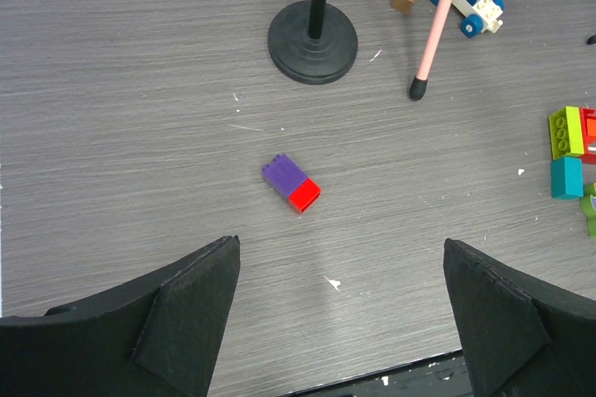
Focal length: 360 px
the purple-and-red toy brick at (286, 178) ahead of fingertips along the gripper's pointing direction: 180 millimetres
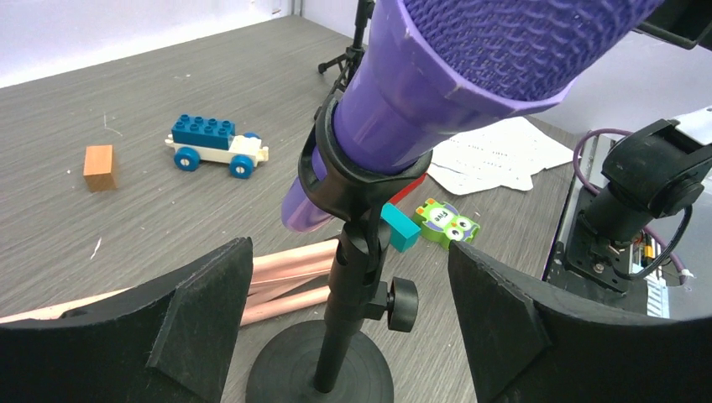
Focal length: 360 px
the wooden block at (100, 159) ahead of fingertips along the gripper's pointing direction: 202 millimetres
